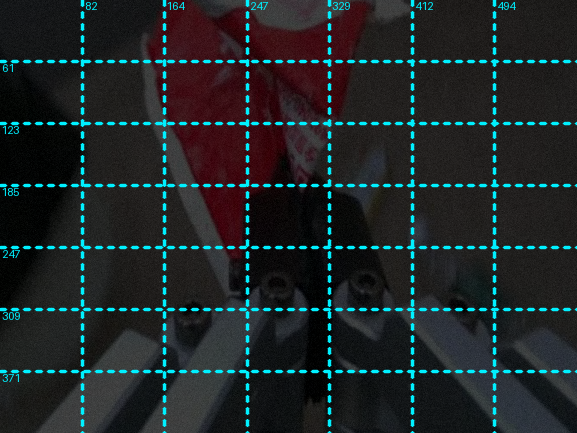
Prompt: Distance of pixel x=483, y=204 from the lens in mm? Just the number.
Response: 739

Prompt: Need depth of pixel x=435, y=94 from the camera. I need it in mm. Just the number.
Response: 904

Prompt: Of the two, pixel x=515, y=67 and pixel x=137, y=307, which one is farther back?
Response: pixel x=515, y=67

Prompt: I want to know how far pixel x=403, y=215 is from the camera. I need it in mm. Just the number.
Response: 731

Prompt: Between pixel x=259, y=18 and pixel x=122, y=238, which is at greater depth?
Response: pixel x=122, y=238

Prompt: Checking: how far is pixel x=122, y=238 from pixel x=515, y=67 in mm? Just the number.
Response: 871

